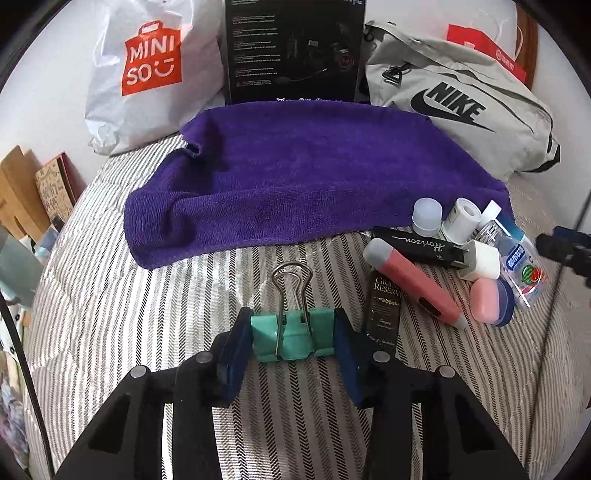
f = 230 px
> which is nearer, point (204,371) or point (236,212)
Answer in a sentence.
It's point (204,371).
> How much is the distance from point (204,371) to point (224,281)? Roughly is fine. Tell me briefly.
Roughly 80 mm.
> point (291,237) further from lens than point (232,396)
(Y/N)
Y
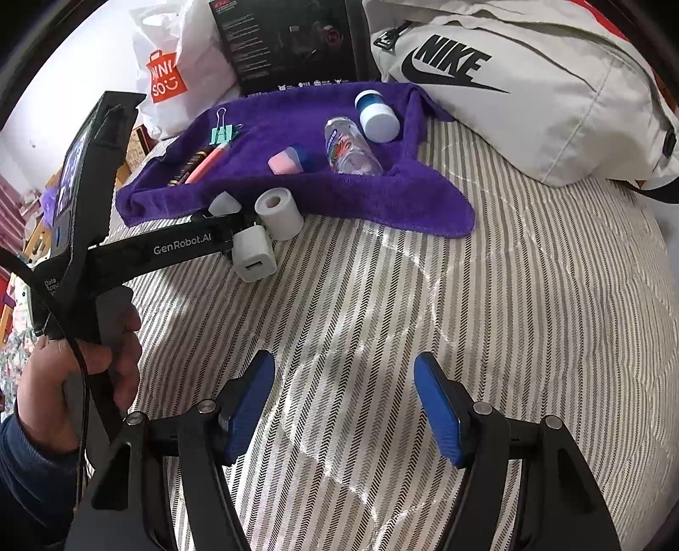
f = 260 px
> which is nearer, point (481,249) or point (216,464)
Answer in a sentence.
It's point (216,464).
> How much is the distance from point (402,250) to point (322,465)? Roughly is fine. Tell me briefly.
Roughly 146 mm.
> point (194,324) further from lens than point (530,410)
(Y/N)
Y
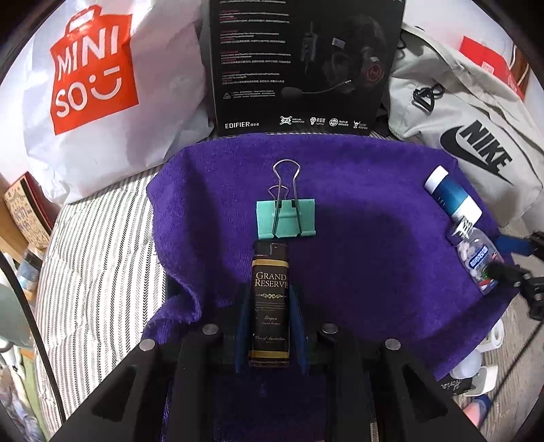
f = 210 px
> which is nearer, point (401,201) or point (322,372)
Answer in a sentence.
It's point (322,372).
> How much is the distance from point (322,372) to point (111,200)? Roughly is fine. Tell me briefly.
Roughly 236 mm.
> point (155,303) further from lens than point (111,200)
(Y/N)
N
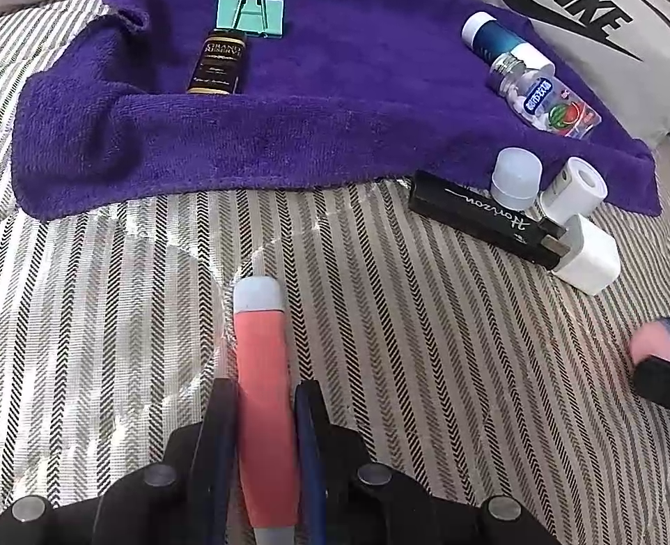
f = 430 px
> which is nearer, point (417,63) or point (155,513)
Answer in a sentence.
It's point (155,513).
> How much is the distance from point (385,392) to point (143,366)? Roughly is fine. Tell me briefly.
Roughly 78 mm.
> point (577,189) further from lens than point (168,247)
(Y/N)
Y
